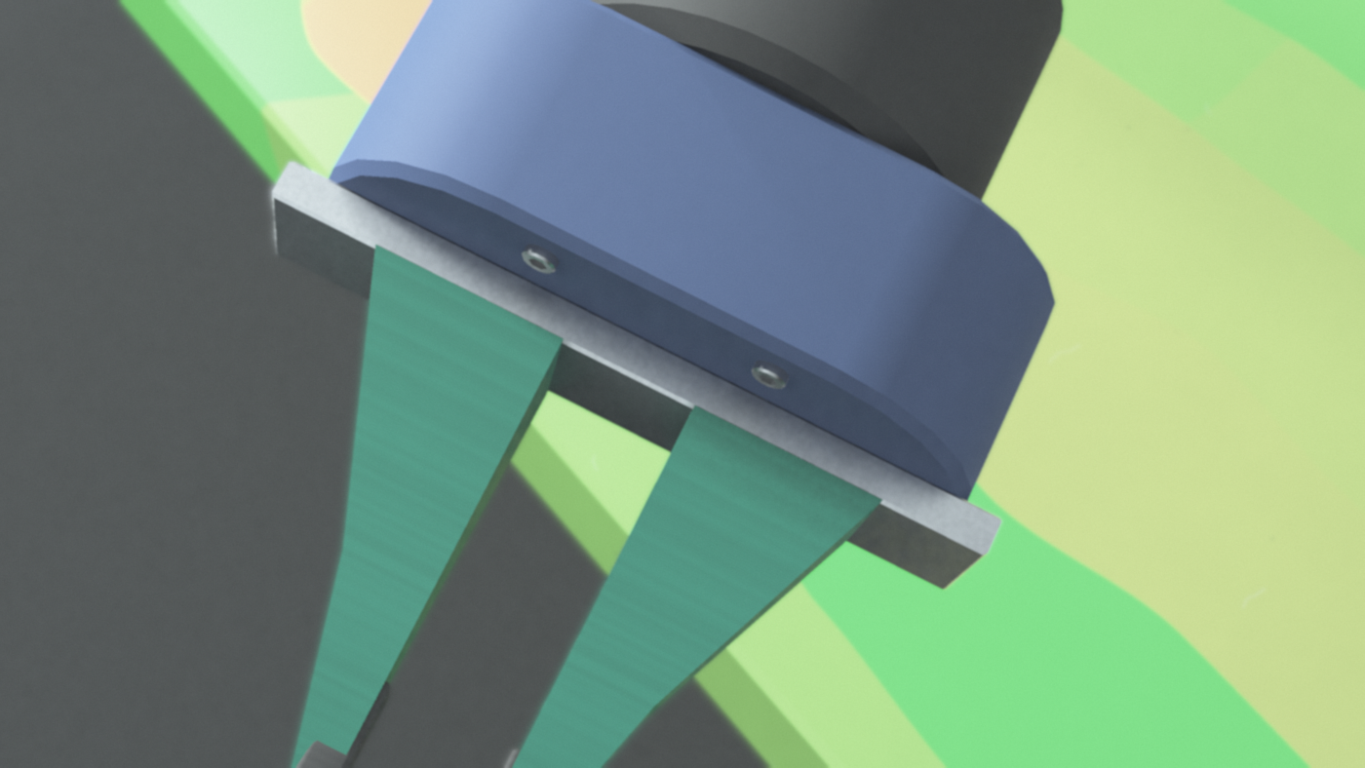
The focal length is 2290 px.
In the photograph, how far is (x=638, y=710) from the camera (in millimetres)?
302

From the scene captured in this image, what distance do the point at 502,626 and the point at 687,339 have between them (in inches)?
40.15

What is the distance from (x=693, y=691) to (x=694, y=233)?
100.5cm

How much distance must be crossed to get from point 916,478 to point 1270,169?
28.2 cm

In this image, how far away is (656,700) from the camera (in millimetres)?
302

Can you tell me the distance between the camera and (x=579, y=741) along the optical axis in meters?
0.300

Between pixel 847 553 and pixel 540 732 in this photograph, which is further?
pixel 847 553

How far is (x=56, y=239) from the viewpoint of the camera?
1.489 metres

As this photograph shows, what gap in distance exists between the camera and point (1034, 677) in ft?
1.550

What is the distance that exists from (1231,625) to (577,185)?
23.6 centimetres

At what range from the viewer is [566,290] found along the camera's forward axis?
31.1 centimetres

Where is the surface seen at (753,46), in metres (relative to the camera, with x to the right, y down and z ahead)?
(0.009, -0.045, 0.305)

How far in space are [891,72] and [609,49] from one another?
3.8cm

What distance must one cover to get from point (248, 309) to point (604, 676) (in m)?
1.185

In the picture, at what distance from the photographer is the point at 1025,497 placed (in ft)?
1.643

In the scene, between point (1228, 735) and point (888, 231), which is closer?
point (888, 231)

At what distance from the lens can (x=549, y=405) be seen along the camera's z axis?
515mm

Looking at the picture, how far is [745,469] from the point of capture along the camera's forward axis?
30.8 cm

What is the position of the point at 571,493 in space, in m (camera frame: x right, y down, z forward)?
(-0.025, 0.025, 0.514)

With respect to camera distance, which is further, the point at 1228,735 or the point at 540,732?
the point at 1228,735

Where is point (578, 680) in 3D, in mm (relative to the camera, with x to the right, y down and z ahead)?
(-14, 39, 302)
